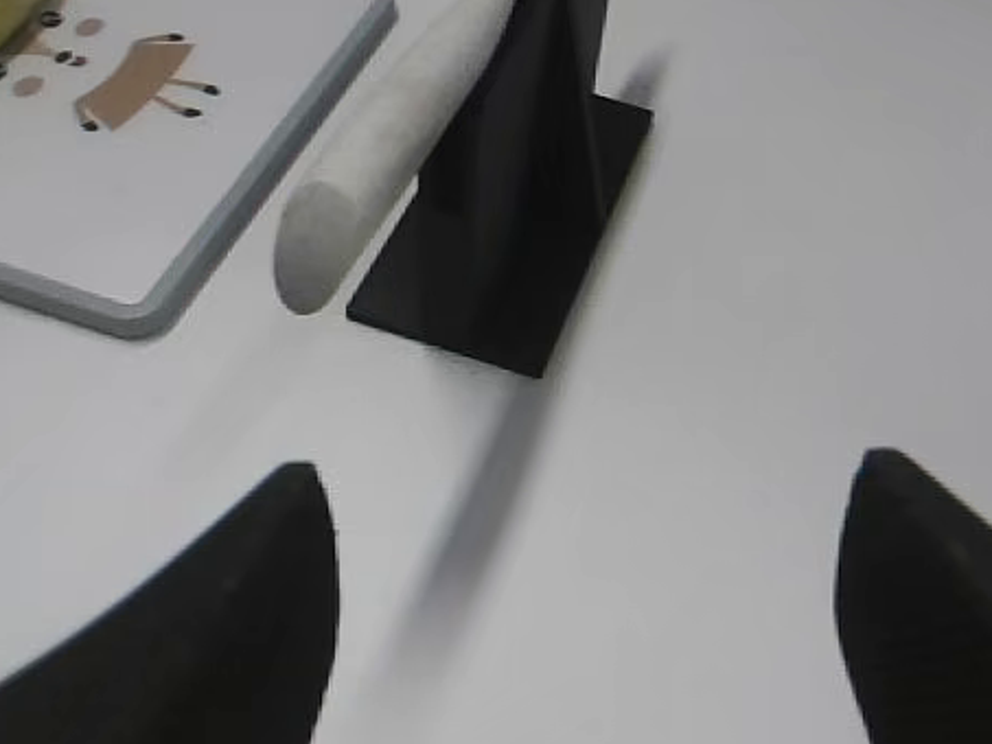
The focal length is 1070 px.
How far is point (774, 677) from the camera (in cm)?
33.7
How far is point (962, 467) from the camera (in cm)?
39.5
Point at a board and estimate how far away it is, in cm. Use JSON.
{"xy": [84, 176], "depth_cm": 42.1}
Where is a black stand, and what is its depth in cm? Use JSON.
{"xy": [478, 274], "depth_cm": 37.3}
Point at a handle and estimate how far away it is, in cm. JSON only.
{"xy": [336, 208], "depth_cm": 23.8}
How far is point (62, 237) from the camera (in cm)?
40.1
